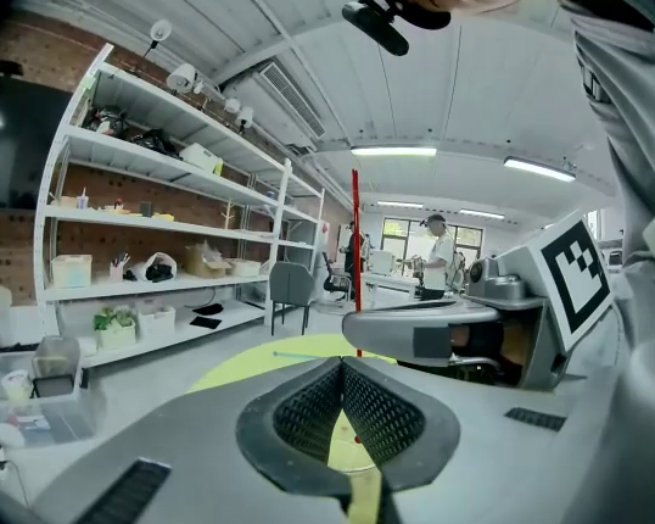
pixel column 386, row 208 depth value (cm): 621.8
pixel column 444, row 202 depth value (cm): 452.3
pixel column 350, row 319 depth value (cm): 14.8
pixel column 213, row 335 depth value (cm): 170.1
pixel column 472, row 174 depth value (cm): 288.0
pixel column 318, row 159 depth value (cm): 378.0
